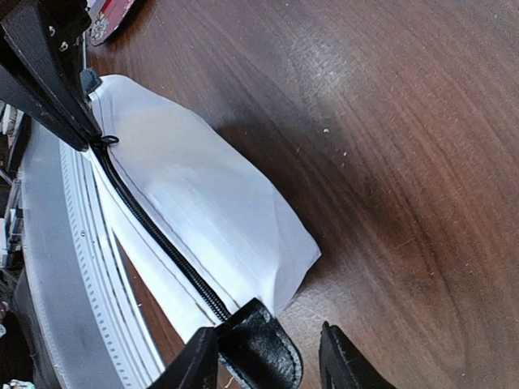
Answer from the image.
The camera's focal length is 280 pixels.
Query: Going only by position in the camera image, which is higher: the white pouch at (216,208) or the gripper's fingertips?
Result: the white pouch at (216,208)
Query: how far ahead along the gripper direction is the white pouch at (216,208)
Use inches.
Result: 1.5 in
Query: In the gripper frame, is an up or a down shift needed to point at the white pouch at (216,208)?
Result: up
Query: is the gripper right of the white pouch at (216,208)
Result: yes
